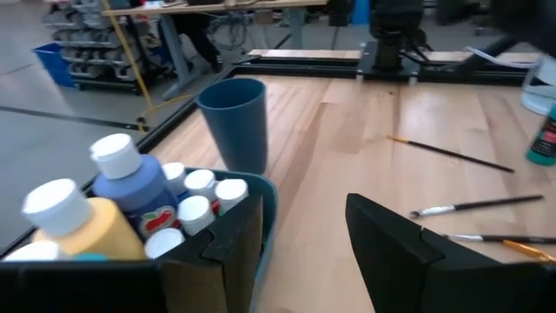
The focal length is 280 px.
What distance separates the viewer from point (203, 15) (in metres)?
2.614

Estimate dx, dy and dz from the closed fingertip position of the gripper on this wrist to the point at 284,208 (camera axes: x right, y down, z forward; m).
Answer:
(-0.005, 0.042, 0.243)

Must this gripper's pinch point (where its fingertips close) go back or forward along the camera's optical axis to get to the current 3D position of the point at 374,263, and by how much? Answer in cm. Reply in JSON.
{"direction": "back", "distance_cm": 2.8}

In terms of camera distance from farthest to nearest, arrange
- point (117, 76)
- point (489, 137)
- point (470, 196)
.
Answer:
point (117, 76) → point (489, 137) → point (470, 196)

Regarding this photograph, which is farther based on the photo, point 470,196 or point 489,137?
point 489,137

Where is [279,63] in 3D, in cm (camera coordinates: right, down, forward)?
(-0.3, -24.4, 71.6)

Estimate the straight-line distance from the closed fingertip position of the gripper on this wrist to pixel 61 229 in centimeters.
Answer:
14.6

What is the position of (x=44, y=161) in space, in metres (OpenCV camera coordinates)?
(-1.729, 0.017, 2.041)

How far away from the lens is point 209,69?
311.5cm

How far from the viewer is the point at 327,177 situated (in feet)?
1.271

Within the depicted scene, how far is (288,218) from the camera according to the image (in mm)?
338

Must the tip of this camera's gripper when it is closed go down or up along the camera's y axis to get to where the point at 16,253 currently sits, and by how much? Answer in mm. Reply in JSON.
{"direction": "down", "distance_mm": 24}

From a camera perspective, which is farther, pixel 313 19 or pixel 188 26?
pixel 313 19

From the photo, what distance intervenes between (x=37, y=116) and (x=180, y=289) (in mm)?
3500

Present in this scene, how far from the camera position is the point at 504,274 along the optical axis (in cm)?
3.9

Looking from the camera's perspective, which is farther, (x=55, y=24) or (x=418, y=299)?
(x=55, y=24)

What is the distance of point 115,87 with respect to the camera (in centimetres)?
287.6

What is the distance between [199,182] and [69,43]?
3.315 m

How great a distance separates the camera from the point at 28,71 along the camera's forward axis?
365.0 cm

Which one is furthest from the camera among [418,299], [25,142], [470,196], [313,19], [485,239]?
[313,19]

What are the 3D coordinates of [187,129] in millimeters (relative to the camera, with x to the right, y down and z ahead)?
(-175, -54, 527)

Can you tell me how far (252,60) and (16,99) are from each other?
360.2 centimetres

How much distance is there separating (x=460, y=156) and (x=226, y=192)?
1.097 ft

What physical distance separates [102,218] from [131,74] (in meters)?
2.981

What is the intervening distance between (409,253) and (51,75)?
420.5 centimetres

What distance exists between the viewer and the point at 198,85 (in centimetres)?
283.7

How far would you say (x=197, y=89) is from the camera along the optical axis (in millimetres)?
2762
